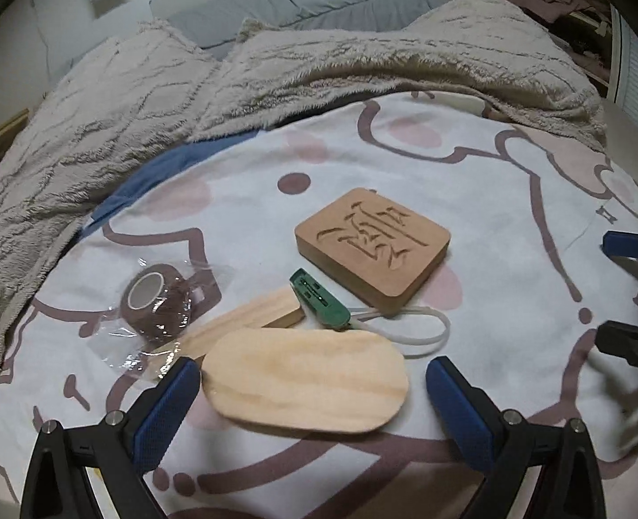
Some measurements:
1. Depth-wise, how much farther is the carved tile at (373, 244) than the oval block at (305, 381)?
4.4 cm
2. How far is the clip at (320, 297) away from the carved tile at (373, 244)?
4.3 cm
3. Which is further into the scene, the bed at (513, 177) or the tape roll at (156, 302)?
the bed
